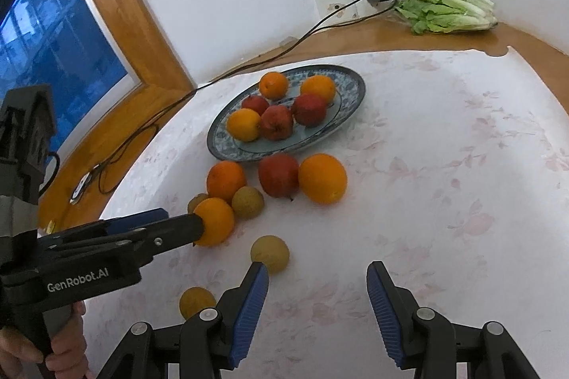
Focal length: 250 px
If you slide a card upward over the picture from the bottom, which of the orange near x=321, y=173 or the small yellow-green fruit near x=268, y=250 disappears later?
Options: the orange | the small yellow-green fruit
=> the orange
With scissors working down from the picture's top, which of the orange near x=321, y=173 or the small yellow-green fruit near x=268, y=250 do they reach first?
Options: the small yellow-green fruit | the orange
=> the orange
